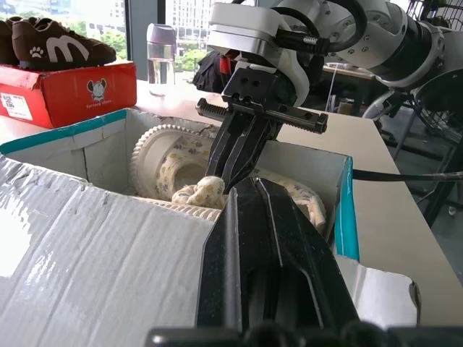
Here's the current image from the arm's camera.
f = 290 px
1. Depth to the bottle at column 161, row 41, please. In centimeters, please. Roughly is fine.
About 64 cm from the camera.
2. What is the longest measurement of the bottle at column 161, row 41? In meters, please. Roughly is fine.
Approximately 0.15 m.
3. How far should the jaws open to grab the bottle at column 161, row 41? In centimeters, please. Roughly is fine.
Just about 6 cm.
